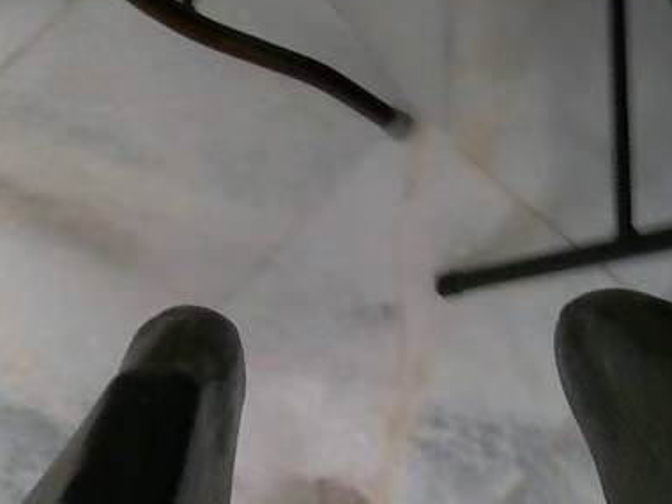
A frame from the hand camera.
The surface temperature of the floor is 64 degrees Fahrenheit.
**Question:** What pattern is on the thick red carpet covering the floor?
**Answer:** The floor isn't covered in red carpet; it is pale, marble-like tile.

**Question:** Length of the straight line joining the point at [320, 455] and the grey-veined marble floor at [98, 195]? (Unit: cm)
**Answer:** 32.2 cm

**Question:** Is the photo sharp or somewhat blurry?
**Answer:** Somewhat blurry

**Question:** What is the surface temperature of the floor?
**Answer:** 64 degrees Fahrenheit

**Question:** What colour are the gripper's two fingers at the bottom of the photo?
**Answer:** Dark grey and black

